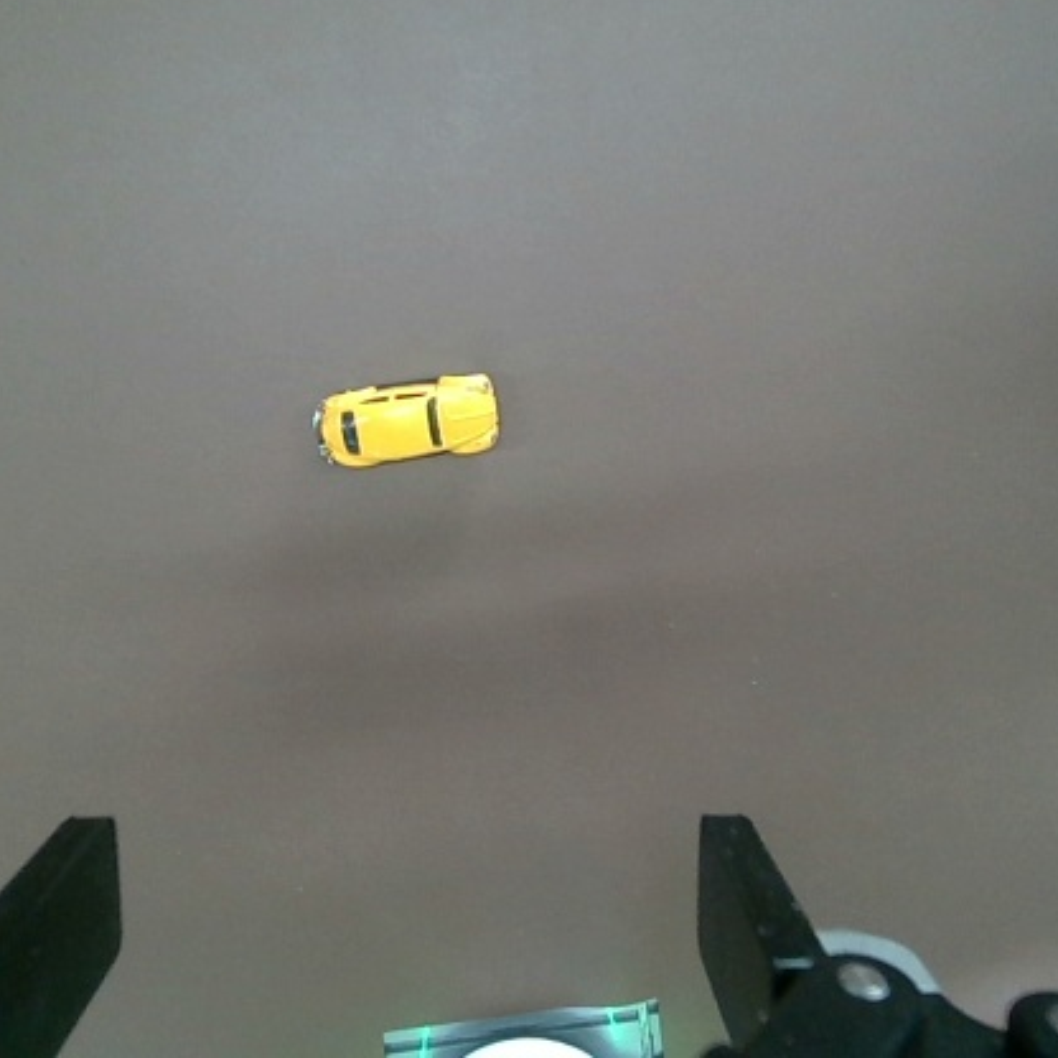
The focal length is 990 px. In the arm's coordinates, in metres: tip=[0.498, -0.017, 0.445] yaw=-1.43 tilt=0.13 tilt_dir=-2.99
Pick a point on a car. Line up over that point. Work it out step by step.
Car: pixel (410, 420)
Spot straight below the gripper: (454, 408)
Gap right in the picture ≈ -0.025 m
Gap up in the picture ≈ -0.006 m
Picture right, in the arm's axes = (cos(yaw), sin(yaw)) = (cos(-1.43), sin(-1.43)) = (0.140, -0.990)
Picture up, in the arm's axes = (-sin(yaw), cos(yaw)) = (0.990, 0.140)
Move = gap right * picture right + gap up * picture up = -0.025 * (0.140, -0.990) + (-0.006) * (0.990, 0.140) = (-0.009, 0.024) m
New position = tip + move = (0.498, -0.017) + (-0.009, 0.024) = (0.489, 0.007) m
Distance to move = sqrt((-0.009)^2 + 0.024^2) = 0.026 m
Lined up to begin with (within 0.02 m)? 0.026 >= 0.02, so no
